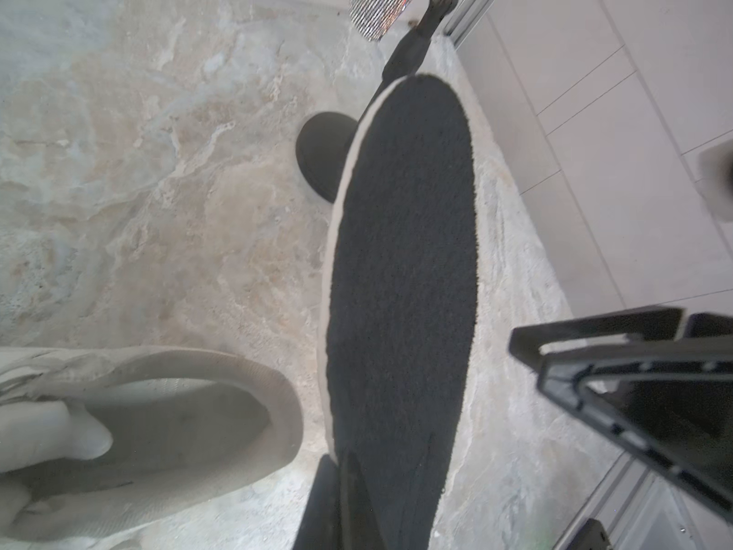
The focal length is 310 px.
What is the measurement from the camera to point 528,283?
494 mm

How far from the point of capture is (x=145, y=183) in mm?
251

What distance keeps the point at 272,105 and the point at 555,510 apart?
562 millimetres

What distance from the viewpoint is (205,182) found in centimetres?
27.9

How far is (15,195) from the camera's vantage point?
20.2 cm

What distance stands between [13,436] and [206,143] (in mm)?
261

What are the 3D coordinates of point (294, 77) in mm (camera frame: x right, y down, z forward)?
(-88, -221, 373)

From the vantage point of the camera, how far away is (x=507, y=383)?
1.339ft

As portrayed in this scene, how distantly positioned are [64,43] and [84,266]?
19.0cm

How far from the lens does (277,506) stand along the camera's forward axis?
0.23m

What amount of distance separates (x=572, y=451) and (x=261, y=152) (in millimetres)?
532

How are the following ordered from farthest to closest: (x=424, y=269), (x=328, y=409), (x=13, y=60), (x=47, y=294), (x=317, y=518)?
(x=13, y=60), (x=47, y=294), (x=424, y=269), (x=328, y=409), (x=317, y=518)

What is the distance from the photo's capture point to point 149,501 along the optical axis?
0.13 m

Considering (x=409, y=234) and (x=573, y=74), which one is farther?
(x=573, y=74)

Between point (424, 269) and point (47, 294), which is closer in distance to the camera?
point (424, 269)

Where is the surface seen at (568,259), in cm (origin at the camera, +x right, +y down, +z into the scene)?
(34.3, -2.3, 56.5)

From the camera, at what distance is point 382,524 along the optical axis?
0.11 metres

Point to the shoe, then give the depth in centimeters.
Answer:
(101,429), 13.9 centimeters
